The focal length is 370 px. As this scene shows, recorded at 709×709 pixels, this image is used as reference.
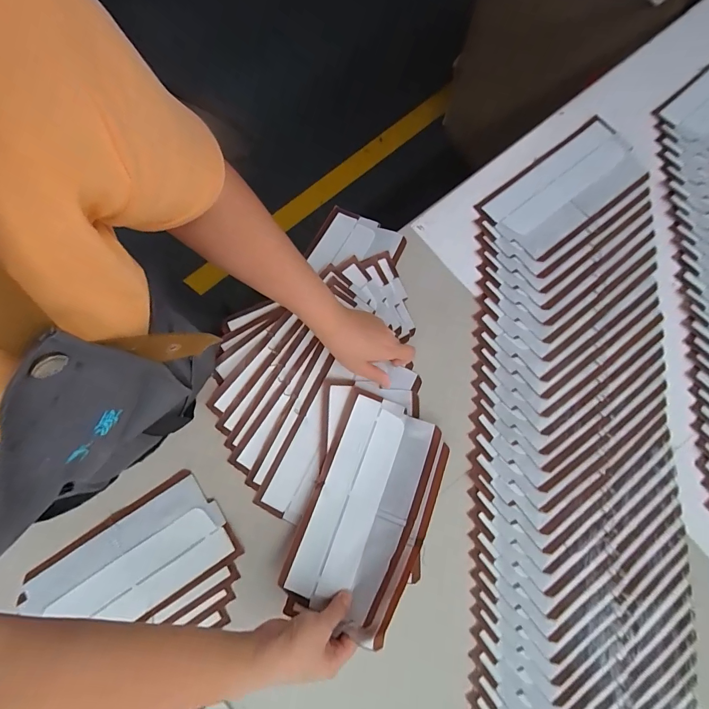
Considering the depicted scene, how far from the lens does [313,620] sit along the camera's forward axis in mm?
371

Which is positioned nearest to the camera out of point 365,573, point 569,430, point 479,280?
point 365,573

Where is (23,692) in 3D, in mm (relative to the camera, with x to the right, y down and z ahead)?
(-210, 214, 236)

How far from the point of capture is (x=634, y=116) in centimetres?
55.7

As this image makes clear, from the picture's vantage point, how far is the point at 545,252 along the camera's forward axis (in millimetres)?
516

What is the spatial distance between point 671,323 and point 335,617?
1.823 feet

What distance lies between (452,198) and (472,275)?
11.9cm

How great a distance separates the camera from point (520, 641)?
0.423 m

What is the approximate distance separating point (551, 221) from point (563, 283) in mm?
93

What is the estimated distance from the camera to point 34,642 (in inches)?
10.12

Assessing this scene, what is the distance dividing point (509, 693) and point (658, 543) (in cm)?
24.2

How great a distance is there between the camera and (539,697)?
1.345 ft

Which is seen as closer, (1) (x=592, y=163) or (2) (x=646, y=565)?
(2) (x=646, y=565)

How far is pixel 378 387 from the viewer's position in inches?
19.18

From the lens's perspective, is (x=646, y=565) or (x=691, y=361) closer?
(x=646, y=565)

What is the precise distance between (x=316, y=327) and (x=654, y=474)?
1.469 feet

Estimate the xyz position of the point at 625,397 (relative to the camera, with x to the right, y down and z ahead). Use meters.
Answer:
(0.346, 0.055, 0.478)

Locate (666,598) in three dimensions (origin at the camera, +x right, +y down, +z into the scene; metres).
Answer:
(0.357, 0.279, 0.427)

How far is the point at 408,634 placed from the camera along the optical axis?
443 millimetres

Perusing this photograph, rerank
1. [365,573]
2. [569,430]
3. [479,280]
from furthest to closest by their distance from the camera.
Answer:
[479,280] → [569,430] → [365,573]

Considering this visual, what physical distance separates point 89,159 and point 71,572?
0.487m

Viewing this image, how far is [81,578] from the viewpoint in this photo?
431mm

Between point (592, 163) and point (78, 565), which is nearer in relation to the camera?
point (78, 565)
